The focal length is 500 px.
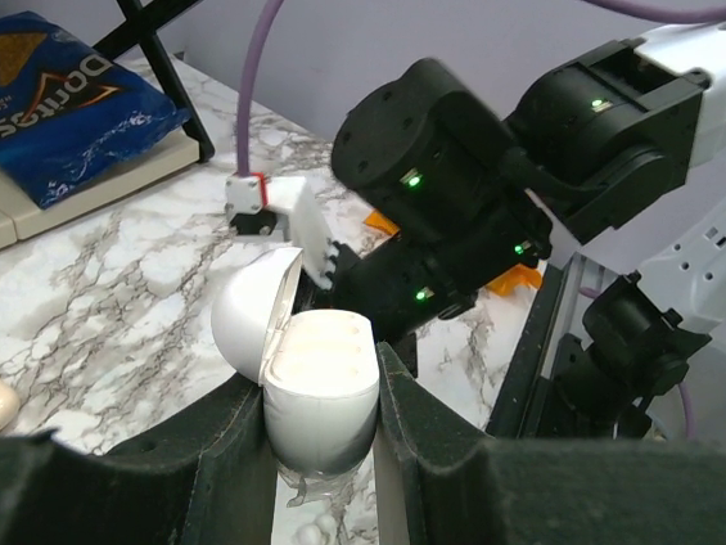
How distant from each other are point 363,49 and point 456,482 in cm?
79.1

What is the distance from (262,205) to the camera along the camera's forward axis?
277mm

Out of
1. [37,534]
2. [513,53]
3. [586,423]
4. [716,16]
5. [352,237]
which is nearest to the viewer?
[37,534]

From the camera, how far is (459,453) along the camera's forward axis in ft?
0.236

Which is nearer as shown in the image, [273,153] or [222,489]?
[222,489]

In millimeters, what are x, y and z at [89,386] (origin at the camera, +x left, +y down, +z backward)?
(202, 84, -361)

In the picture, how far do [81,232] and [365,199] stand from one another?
1.190 feet

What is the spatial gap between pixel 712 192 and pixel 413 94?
23.48 inches

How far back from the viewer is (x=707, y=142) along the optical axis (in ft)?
0.836

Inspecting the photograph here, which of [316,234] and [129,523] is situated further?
[316,234]

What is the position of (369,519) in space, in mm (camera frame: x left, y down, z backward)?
(-5, 178, -354)

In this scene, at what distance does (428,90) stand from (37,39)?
1.738 ft

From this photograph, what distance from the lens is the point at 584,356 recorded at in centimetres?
49.6

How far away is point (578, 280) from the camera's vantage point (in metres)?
0.714

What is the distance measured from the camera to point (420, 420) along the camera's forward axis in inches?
3.48

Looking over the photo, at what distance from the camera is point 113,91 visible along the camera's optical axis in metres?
0.504

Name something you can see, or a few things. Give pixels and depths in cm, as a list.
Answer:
- case [321,386]: 9.5 cm

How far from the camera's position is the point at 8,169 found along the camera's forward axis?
453 millimetres
